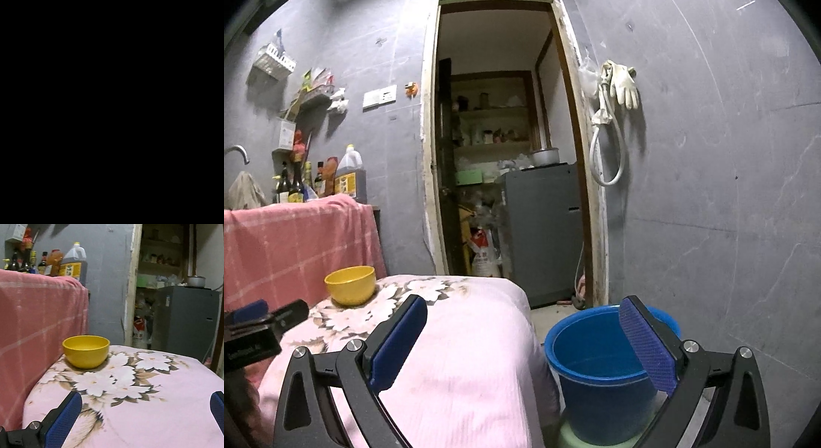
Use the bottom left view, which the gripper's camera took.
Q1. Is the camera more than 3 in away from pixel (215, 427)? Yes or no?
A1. yes

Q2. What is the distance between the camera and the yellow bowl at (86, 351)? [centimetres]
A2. 37

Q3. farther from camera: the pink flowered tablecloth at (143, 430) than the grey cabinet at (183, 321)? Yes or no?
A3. no

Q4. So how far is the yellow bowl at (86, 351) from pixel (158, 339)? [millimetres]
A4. 1213

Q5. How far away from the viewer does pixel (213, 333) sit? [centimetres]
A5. 118

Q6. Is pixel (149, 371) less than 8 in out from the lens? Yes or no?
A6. no

